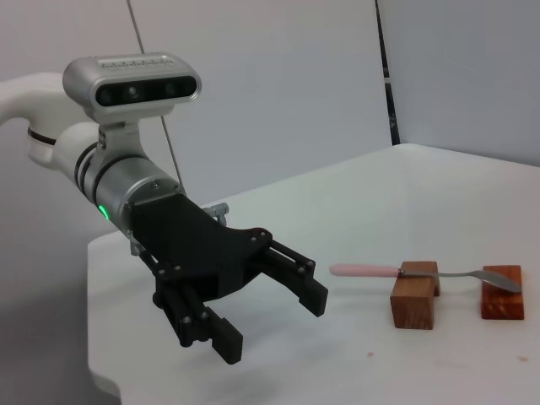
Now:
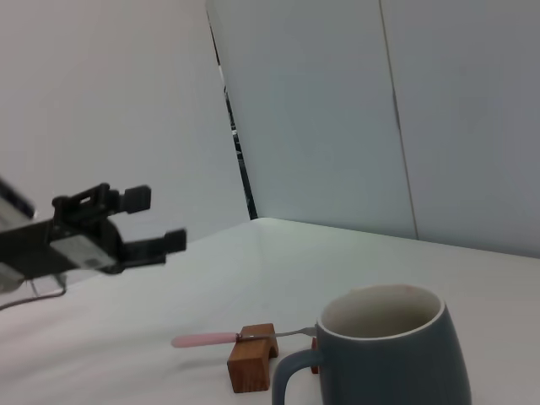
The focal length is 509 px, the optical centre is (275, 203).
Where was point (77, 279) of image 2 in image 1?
[224, 196]
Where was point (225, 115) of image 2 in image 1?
[374, 30]
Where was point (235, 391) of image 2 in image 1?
[397, 326]
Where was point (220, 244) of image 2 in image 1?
[362, 169]
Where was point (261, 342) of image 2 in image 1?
[426, 281]
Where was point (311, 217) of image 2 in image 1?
[465, 145]
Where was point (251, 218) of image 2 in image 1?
[394, 143]
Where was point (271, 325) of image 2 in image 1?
[434, 263]
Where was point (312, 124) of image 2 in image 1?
[478, 39]
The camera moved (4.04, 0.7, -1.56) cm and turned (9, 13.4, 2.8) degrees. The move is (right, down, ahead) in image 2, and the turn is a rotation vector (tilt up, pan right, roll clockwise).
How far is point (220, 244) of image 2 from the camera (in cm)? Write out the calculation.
Match in image 1: (362, 169)
Lens distortion: small
Corrected for the turn = (362, 169) rotated by (-9, -13.4, -2.8) degrees = (242, 248)
Parallax in x = 242 - 220 = 22 px
Pixels from centre = 242 - 275 = -33 px
Depth = (focal length × move right - pixels from centre × move ahead) / parallax = (509 × 4.04 - (-33) × (-1.56)) / 22 = (2056.36 - 51.48) / 22 = 2004.88 / 22 = 91.1 cm
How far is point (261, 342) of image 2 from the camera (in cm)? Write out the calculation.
Match in image 1: (426, 281)
Lens distortion: small
Corrected for the turn = (426, 281) rotated by (-9, -13.4, -2.8) degrees = (311, 356)
Parallax in x = 311 - 261 = 50 px
Pixels from centre = 311 - 275 = 36 px
Depth = (focal length × move right - pixels from centre × move ahead) / parallax = (509 × 4.04 - 36 × (-1.56)) / 50 = (2056.36 - (-56.16)) / 50 = 2112.52 / 50 = 42.3 cm
